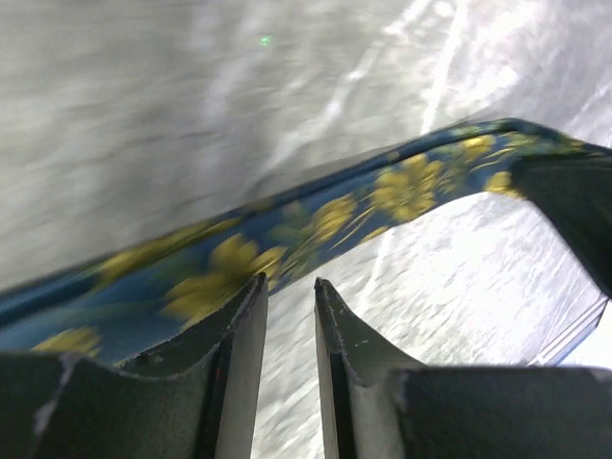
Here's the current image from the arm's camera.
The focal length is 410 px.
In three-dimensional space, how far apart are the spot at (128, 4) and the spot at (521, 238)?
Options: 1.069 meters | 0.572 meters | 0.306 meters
0.306 meters
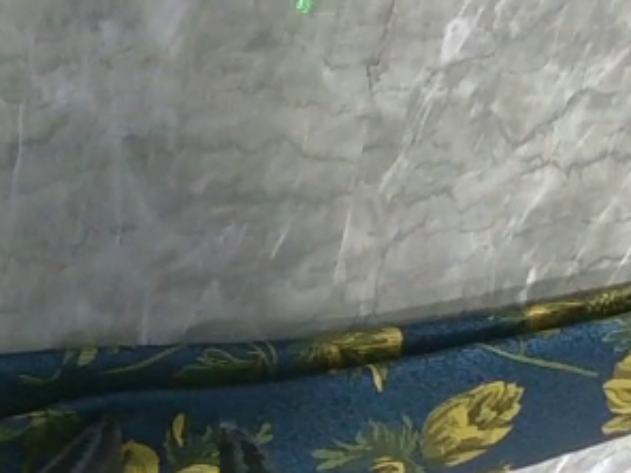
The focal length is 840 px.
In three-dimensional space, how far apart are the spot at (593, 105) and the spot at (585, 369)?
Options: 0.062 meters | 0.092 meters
0.062 meters
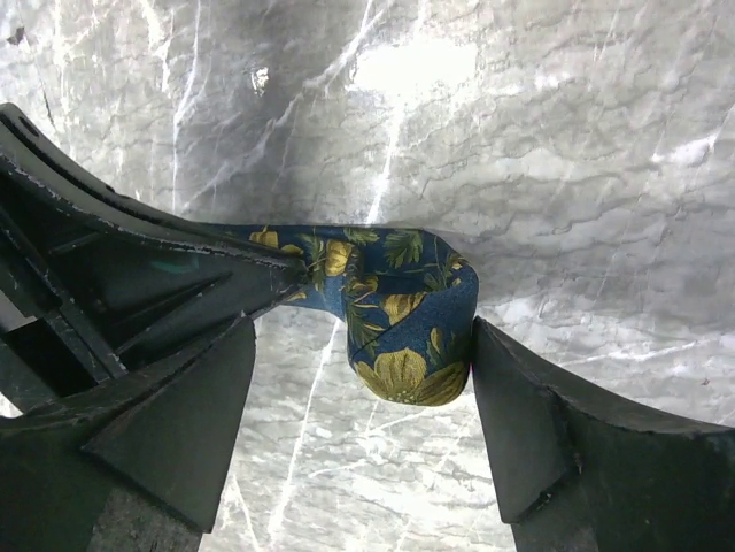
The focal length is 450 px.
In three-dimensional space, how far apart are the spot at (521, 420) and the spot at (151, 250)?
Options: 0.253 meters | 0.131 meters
0.131 meters
